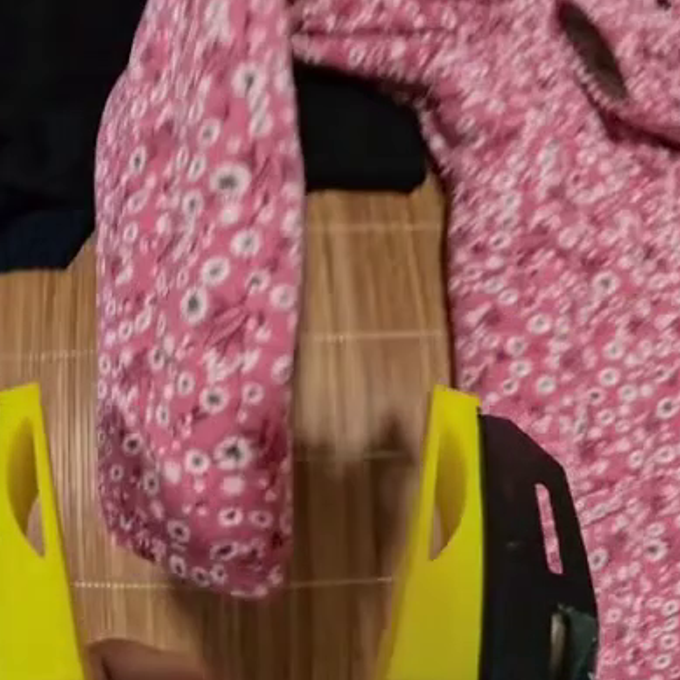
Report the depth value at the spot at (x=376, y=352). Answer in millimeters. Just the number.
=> 297
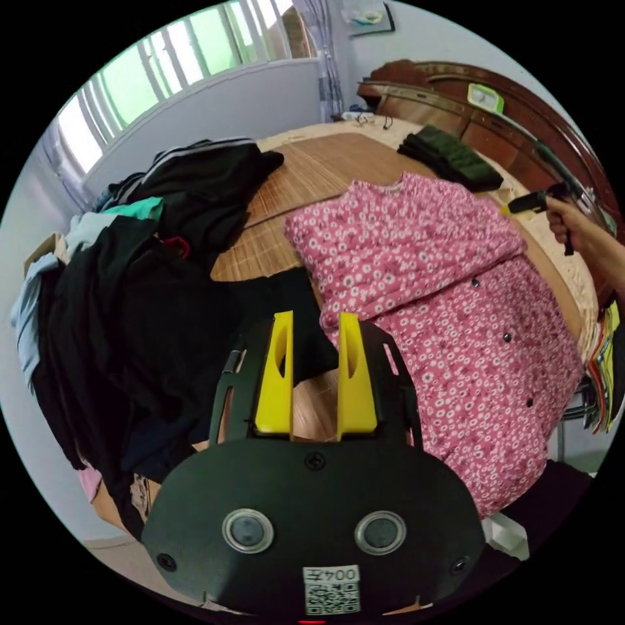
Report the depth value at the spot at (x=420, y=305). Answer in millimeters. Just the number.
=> 263
